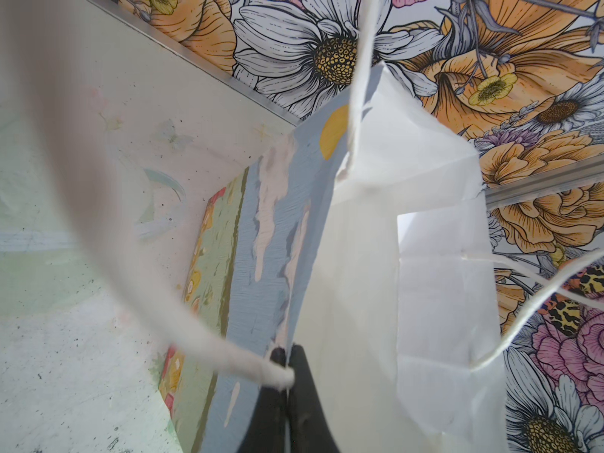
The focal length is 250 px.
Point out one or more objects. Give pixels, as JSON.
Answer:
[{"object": "white cord handle", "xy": [233, 353]}]

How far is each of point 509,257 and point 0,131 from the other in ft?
3.087

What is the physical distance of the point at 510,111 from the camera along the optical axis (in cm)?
47.9

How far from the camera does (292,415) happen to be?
6.7 centimetres

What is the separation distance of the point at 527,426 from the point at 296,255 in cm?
76.8

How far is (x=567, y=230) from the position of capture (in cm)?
60.0

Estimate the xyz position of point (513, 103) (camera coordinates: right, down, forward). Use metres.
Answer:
(0.371, -0.203, 0.463)

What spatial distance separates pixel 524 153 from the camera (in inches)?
22.62

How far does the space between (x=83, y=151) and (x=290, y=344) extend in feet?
1.065

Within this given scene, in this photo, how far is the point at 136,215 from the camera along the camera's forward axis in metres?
0.290

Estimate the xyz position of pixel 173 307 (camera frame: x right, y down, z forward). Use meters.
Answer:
(-0.147, 0.086, 0.286)

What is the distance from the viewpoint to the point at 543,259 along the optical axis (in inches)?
24.44

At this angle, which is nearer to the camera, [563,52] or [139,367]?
[139,367]

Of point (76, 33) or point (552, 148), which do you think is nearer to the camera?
point (76, 33)

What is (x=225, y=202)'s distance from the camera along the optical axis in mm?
237

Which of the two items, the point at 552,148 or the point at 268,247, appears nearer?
the point at 268,247

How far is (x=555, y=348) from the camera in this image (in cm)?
57.1

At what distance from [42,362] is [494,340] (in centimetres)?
37.7
